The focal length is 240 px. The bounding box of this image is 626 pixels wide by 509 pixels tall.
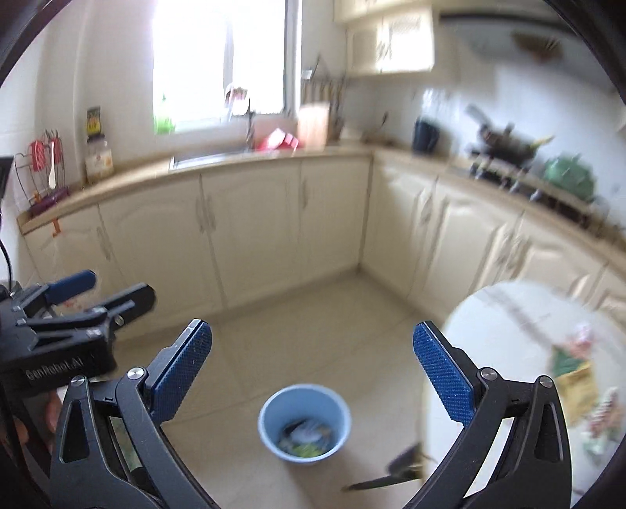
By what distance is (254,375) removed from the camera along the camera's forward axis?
0.844 meters

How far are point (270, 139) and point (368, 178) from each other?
0.552 m

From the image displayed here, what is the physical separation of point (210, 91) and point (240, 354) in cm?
148.5

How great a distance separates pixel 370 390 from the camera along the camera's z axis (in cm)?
79.0

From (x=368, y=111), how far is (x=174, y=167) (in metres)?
1.536

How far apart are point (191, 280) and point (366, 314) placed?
0.846 metres

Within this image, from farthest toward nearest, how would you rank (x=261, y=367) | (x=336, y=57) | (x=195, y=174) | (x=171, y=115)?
1. (x=336, y=57)
2. (x=171, y=115)
3. (x=261, y=367)
4. (x=195, y=174)

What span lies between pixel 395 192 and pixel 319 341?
0.784m

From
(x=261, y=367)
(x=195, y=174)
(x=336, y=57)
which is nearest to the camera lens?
(x=195, y=174)

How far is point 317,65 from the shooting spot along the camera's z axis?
1.312 meters

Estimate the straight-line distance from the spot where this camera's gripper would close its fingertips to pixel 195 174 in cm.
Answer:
82.5

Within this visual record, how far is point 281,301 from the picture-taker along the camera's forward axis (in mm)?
1245

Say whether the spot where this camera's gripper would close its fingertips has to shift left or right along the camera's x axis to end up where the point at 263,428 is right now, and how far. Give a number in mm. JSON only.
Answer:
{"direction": "left", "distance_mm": 121}

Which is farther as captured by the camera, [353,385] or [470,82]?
[470,82]

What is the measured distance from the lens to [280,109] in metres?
1.472

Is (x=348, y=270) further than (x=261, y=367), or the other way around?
(x=348, y=270)

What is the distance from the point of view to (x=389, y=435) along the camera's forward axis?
0.616 m

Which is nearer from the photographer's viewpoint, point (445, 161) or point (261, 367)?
point (261, 367)

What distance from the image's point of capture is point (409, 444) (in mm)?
568

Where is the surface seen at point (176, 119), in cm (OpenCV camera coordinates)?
(-81.0, -79.8, 114.2)

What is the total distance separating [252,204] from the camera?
94.9 centimetres

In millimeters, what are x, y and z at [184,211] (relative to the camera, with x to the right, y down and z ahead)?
(-467, -148, 807)

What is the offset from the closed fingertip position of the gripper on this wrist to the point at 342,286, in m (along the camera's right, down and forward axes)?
(0.187, 0.162, 1.249)

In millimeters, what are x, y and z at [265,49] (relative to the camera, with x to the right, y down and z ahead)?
(-305, -1371, 1201)

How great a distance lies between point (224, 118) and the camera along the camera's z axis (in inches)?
48.60

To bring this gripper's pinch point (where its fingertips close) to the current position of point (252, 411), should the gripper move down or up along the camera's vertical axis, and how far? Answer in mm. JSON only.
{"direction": "down", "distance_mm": 528}

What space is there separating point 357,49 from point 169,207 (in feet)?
5.261
